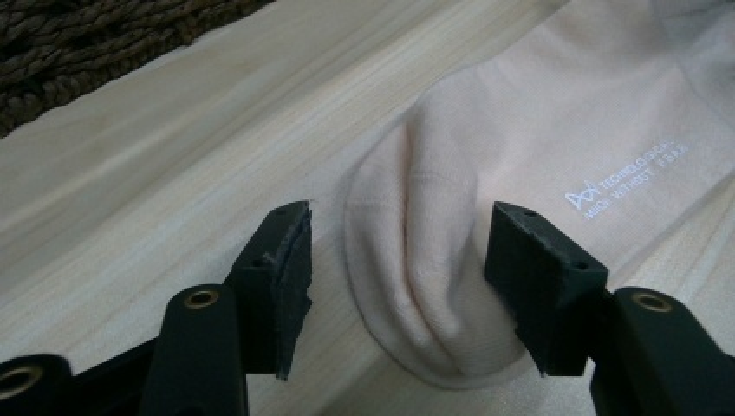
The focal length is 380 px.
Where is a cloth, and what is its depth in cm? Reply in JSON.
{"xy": [578, 130], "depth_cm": 13.5}
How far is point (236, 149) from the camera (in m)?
0.13
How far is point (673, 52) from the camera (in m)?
0.15
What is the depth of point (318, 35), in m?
0.15
